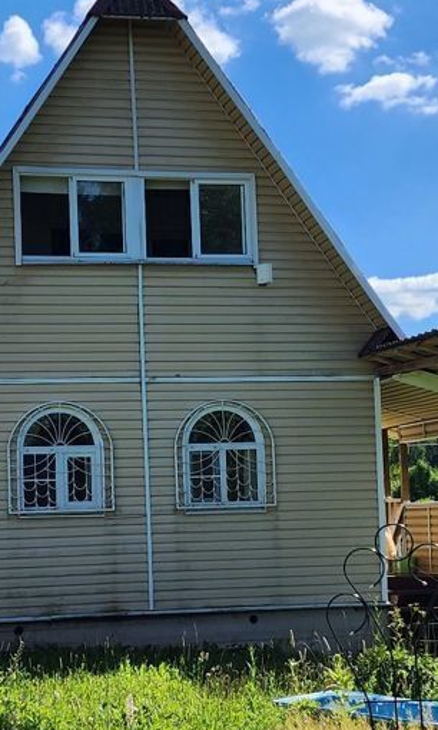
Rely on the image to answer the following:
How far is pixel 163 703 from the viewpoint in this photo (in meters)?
8.64

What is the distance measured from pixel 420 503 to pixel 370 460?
3.52 meters

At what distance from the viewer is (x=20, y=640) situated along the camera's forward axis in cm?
1288

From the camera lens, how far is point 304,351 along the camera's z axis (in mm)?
14568

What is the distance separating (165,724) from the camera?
25.4 feet

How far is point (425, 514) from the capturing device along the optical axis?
17568 mm

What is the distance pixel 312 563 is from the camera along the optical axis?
1421 cm

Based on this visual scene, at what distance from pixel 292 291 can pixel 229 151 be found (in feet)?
6.35

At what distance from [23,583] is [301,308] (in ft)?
15.9

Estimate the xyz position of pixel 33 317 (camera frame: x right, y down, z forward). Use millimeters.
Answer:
(-2220, -573, 13790)

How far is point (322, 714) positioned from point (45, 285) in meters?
8.02

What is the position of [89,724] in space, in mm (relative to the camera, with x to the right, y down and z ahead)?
(-884, 2457, 7775)

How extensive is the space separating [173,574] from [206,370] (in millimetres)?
2535

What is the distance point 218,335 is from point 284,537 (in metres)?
2.63

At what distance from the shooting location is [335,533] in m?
14.3

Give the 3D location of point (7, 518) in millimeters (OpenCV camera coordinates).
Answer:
(-2452, 1786, 13293)

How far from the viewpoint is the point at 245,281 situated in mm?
14463

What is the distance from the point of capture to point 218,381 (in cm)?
1425
